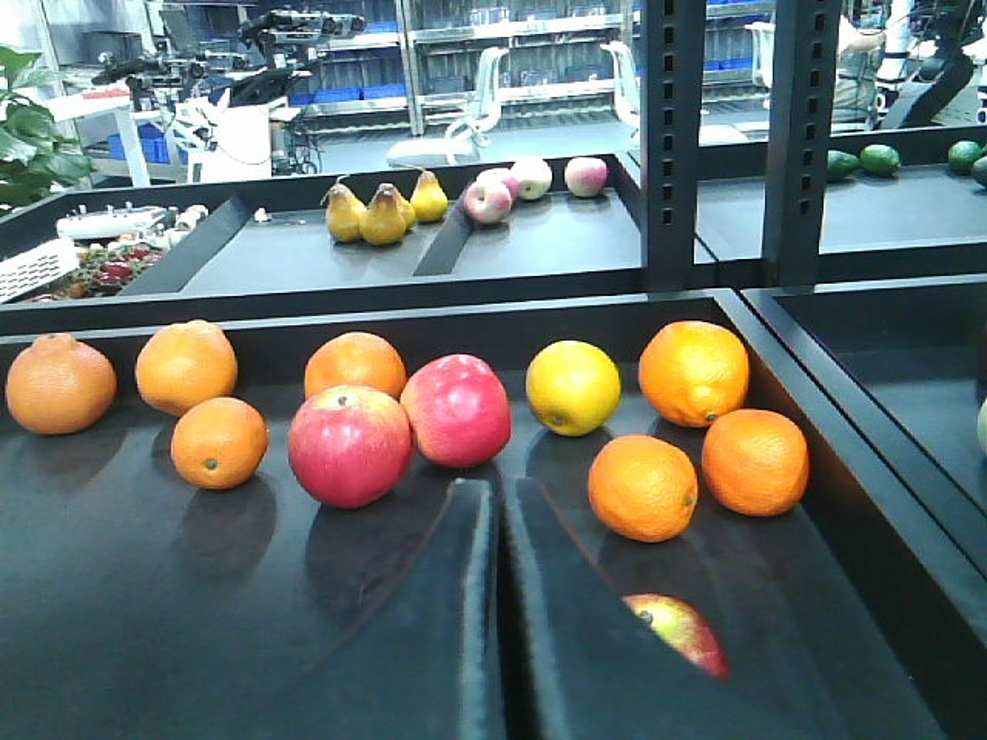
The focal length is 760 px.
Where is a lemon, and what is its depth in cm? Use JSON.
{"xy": [574, 378], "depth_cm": 64.4}
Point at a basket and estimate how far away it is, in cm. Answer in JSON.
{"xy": [39, 265], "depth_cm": 117.7}
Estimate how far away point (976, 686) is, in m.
0.357
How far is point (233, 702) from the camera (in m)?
0.442
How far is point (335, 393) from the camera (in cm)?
60.4
